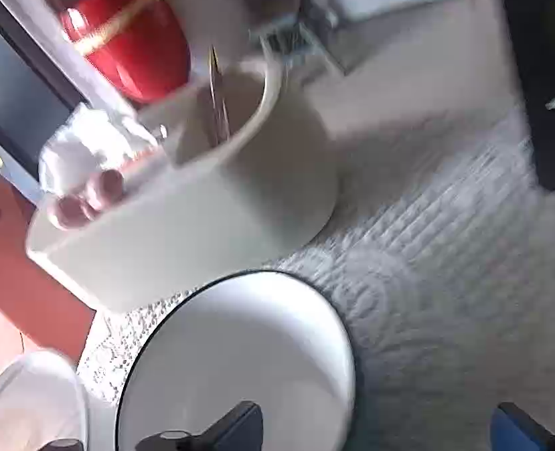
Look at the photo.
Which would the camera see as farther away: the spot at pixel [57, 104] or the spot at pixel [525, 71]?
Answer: spot at pixel [57, 104]
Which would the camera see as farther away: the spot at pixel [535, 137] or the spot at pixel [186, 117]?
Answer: spot at pixel [186, 117]
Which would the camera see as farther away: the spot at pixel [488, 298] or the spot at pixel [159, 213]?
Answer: spot at pixel [159, 213]
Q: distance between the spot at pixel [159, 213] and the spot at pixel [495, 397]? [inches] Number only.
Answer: 8.8
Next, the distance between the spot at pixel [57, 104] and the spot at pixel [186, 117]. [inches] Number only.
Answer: 46.9
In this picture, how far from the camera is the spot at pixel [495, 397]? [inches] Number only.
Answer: 8.6
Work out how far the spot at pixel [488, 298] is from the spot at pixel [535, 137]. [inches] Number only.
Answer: 3.8
